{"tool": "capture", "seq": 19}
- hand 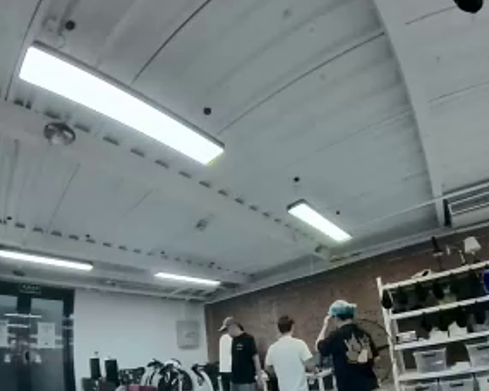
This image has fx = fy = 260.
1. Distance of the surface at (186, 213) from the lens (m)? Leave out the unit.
3.23
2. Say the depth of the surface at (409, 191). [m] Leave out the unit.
2.90
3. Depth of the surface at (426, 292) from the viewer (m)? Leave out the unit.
2.69
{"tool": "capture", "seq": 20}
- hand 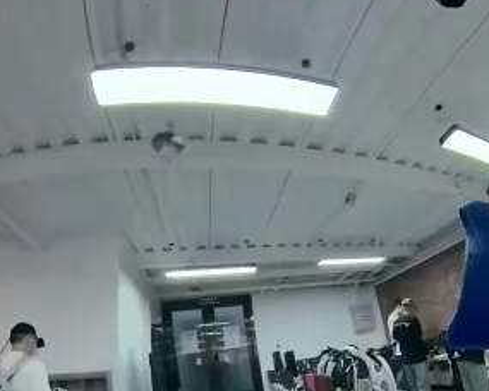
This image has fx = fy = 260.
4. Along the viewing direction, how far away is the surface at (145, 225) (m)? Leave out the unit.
3.10
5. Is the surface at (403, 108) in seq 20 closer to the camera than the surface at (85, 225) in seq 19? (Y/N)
Y.
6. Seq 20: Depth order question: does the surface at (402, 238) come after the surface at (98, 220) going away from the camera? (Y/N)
Y.
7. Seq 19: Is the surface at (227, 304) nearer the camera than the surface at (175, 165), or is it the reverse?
surface at (175, 165)
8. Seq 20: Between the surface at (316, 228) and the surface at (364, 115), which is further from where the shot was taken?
surface at (316, 228)
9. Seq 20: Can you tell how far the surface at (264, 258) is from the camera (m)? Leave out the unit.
3.84
